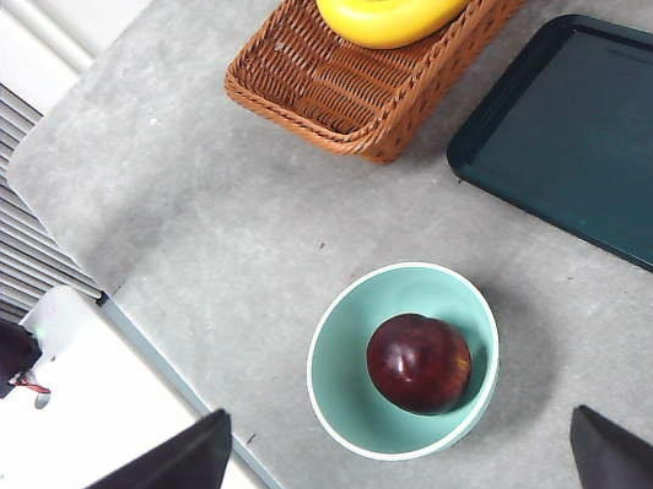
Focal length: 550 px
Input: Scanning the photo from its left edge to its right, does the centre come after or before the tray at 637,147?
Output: Before
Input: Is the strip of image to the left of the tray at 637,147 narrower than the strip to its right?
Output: No
